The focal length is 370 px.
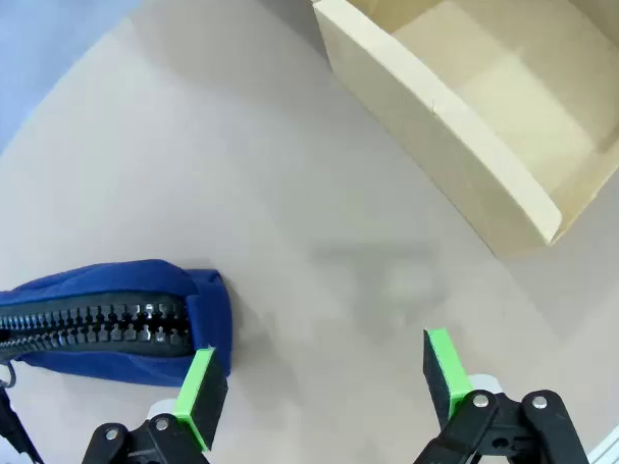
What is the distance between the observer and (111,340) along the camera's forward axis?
171 millimetres

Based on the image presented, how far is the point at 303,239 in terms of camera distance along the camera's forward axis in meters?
0.257

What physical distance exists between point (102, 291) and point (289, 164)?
15.4 cm

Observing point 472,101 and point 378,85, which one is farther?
point 472,101

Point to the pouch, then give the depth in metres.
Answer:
(101, 322), 0.173 metres

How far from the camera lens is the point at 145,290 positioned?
0.185m

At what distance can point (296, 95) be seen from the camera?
273 millimetres

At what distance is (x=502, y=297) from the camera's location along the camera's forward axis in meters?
0.228

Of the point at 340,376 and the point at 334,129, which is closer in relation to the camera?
the point at 340,376

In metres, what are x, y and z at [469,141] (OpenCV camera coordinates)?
(0.077, -0.044, 0.164)

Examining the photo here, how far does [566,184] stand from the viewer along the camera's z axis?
0.745 ft

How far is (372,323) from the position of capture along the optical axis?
0.241 m

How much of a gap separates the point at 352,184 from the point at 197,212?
118 mm

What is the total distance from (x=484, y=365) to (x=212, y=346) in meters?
0.179

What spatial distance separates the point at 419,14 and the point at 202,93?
7.62 inches

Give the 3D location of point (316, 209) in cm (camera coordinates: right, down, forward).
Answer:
(0.5, -1.6, 25.8)

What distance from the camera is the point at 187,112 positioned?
0.948ft

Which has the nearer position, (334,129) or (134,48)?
(334,129)

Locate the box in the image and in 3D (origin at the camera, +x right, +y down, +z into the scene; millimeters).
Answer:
(436,125), at (67, -56, 181)
